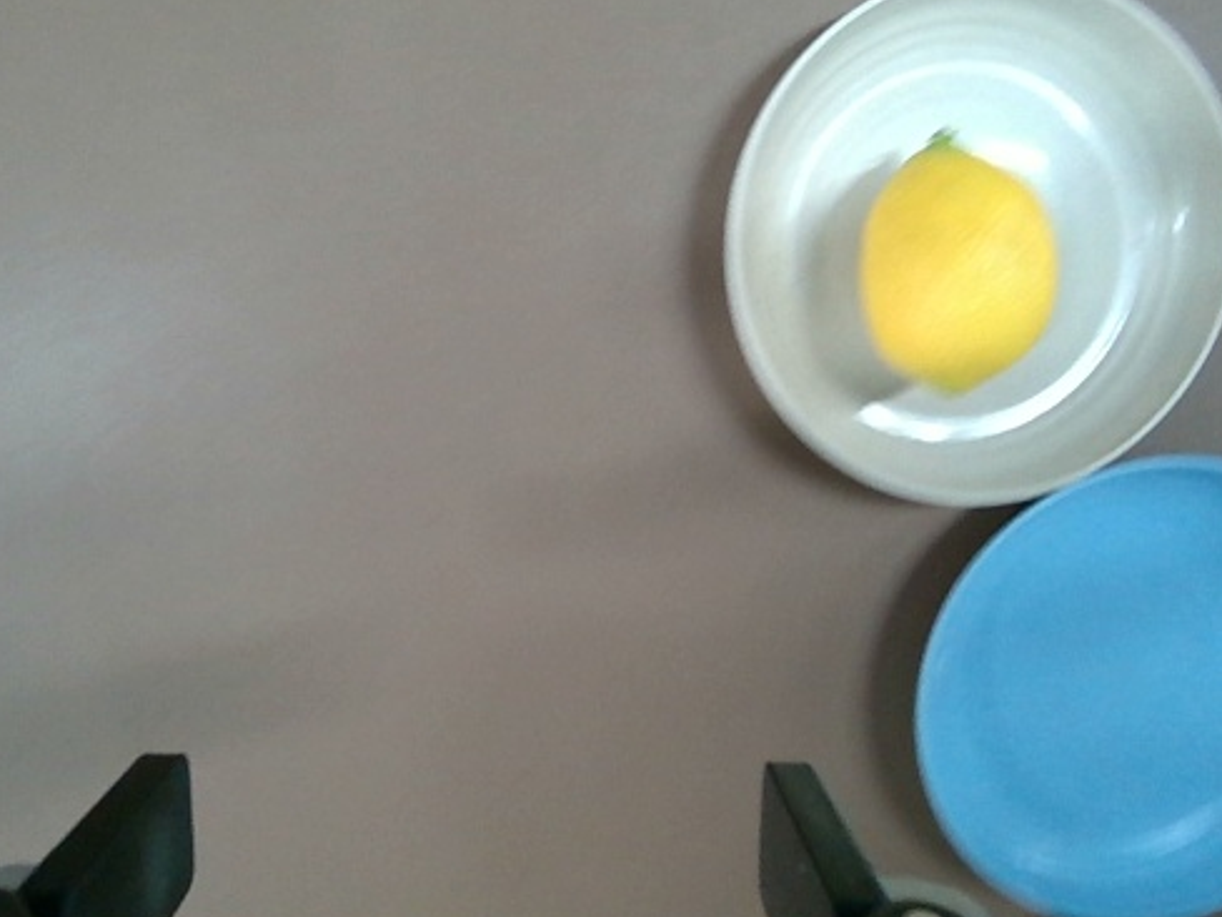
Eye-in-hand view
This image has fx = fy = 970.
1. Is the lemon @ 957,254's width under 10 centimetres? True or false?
True
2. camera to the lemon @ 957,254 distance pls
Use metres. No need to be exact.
0.32 metres
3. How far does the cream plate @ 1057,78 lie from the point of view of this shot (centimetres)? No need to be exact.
37 centimetres
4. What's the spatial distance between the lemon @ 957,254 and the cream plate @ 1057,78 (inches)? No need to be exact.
4 inches
